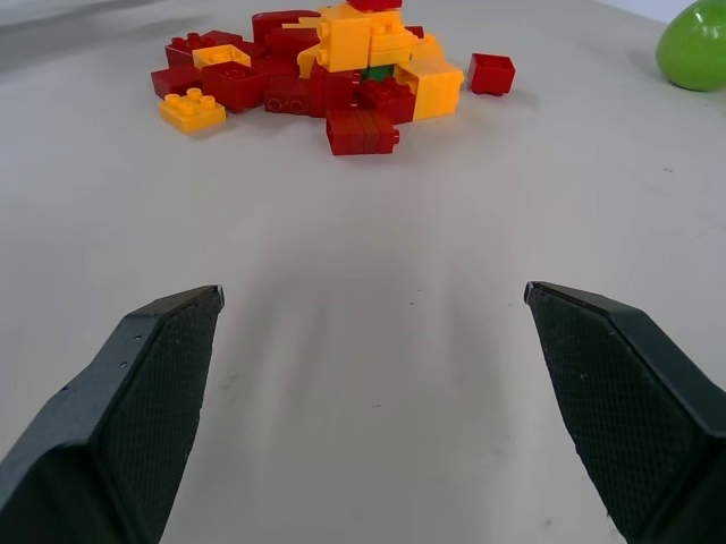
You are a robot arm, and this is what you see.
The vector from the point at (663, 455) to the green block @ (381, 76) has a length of 296 mm.
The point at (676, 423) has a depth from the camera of 59 mm.
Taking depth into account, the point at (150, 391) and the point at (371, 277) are 138 mm apart.
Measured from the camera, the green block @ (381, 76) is 309 mm away.
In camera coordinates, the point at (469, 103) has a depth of 340 mm.
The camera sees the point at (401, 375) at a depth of 162 mm.
